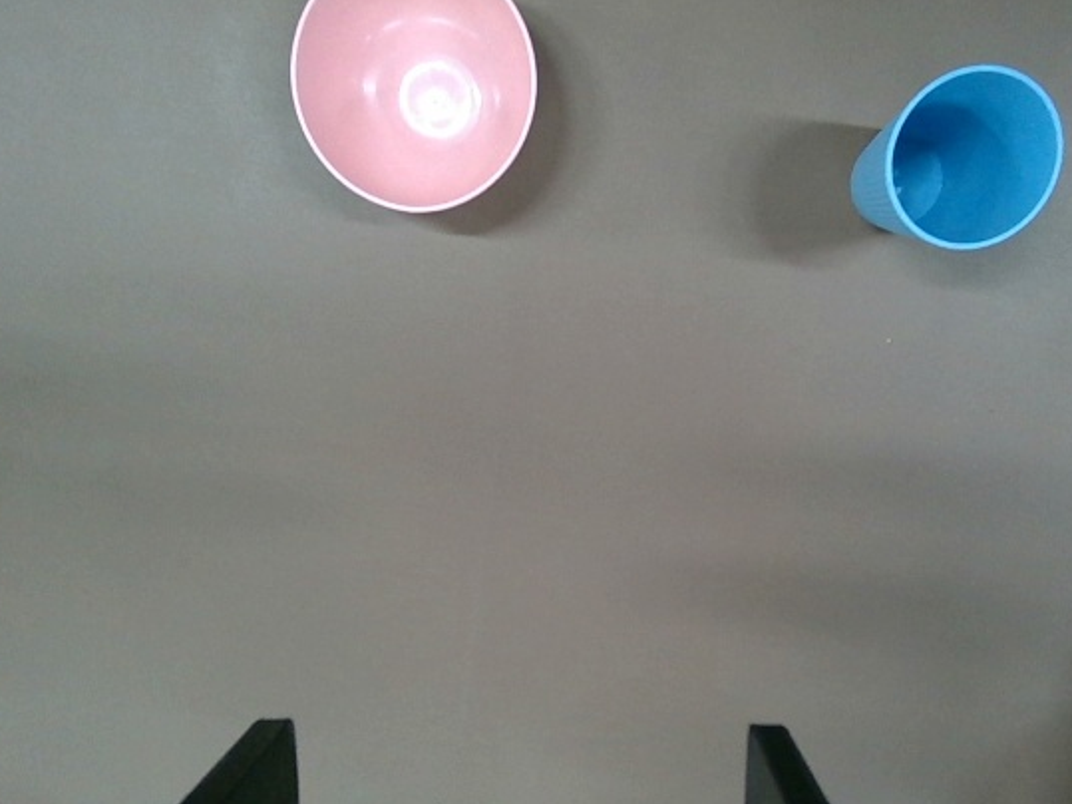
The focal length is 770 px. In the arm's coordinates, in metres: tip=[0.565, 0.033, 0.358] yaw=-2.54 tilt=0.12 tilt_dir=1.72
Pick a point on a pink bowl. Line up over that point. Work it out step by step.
Pink bowl: pixel (412, 90)
Where the gripper would land: (587, 428)
Error right in the picture ≈ -0.103 m
Error up in the picture ≈ 0.209 m
Picture right, in the arm's axes = (cos(yaw), sin(yaw)) = (cos(-2.54), sin(-2.54)) = (-0.824, -0.566)
Picture up, in the arm's axes = (-sin(yaw), cos(yaw)) = (0.566, -0.824)
Move = error right × picture right + error up × picture up = -0.103 × (-0.824, -0.566) + 0.209 × (0.566, -0.824) = (0.203, -0.114) m
Target = tip + move = (0.565, 0.033) + (0.203, -0.114) = (0.768, -0.081) m
Length of the move = √(0.203² + (-0.114)²) = 0.233 m
Lined up before moving (within 0.02 m)? 0.233 ≥ 0.02, so no
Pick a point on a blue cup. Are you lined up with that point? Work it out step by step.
Blue cup: pixel (961, 158)
Where the gripper would land: (587, 428)
Error right in the picture ≈ 0.216 m
Error up in the picture ≈ 0.164 m
Picture right, in the arm's axes = (cos(yaw), sin(yaw)) = (cos(-2.54), sin(-2.54)) = (-0.824, -0.566)
Picture up, in the arm's axes = (-sin(yaw), cos(yaw)) = (0.566, -0.824)
Move = error right × picture right + error up × picture up = 0.216 × (-0.824, -0.566) + 0.164 × (0.566, -0.824) = (-0.085, -0.257) m
Target = tip + move = (0.565, 0.033) + (-0.085, -0.257) = (0.480, -0.224) m
Length of the move = √((-0.085)² + (-0.257)²) = 0.271 m
Lined up (within 0.02 m)? 0.271 ≥ 0.02, so no
